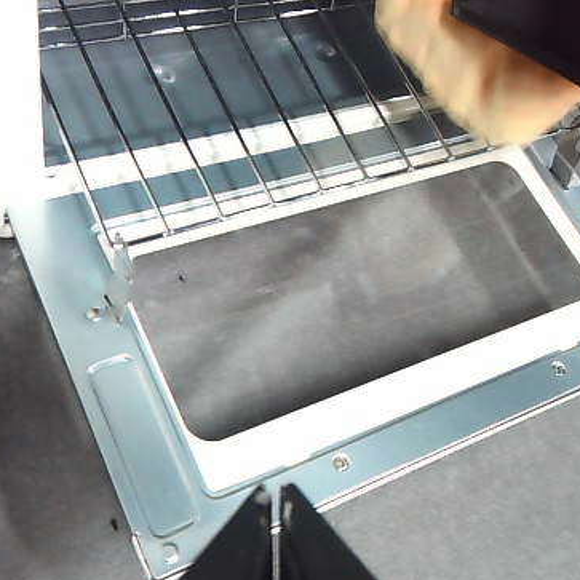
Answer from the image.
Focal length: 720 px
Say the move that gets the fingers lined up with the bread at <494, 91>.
9.0 centimeters to the right, 6.0 centimeters up.
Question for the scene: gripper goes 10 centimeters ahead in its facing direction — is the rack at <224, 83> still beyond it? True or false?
True.
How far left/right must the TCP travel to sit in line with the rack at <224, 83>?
2.8 centimeters to the left.
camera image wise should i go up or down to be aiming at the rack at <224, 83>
Up.
